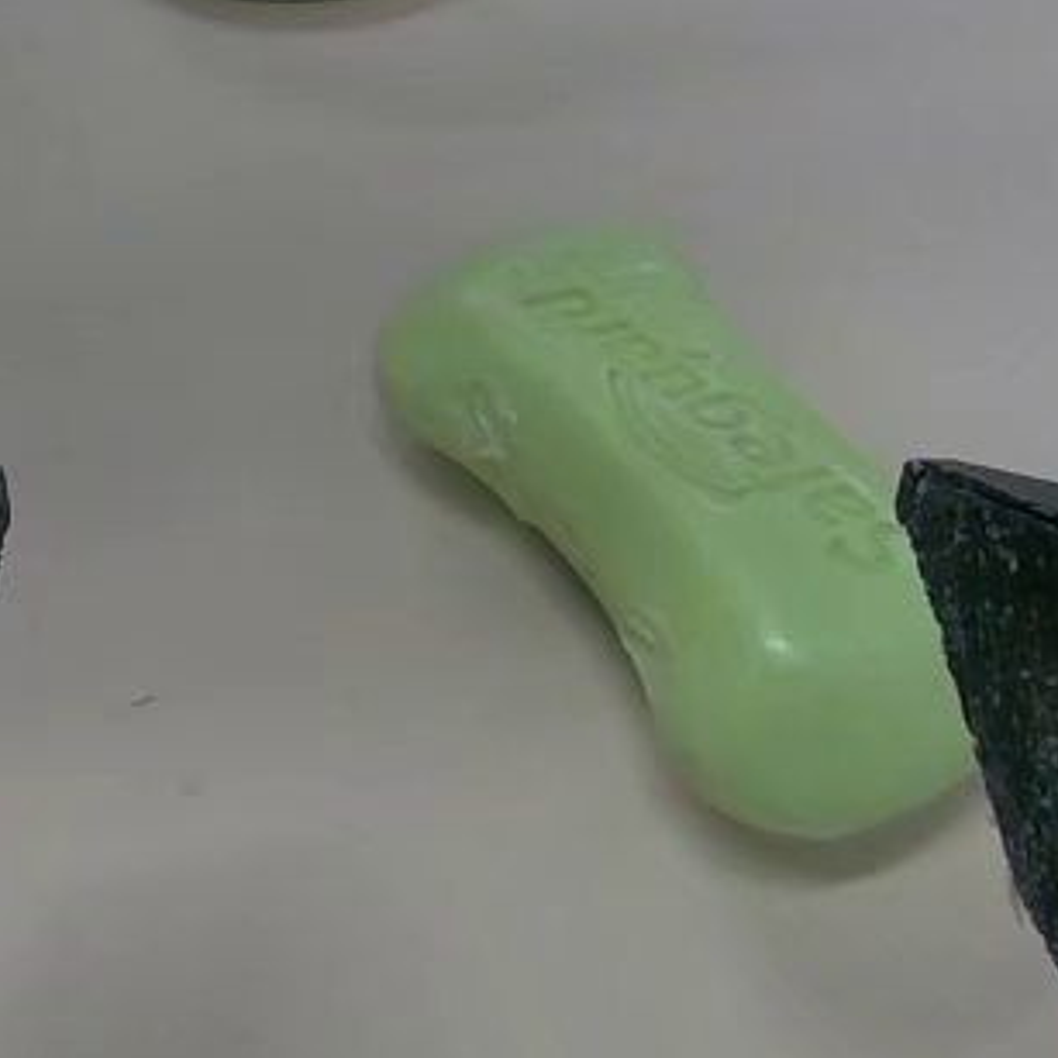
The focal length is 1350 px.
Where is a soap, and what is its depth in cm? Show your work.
Pixel: (690, 515)
Edge pixels: (605, 605), (831, 424)
Size in pixels = sqrt((831 - 605)**2 + (605 - 424)**2) = 290 px
Physical size ~ 3.6 cm
Depth = focal length * physical size / size in pixels = 1350 * 3.6 / 290 = 16.8 cm
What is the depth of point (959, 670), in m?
0.095
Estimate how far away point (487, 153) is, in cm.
23.0
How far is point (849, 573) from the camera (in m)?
0.147
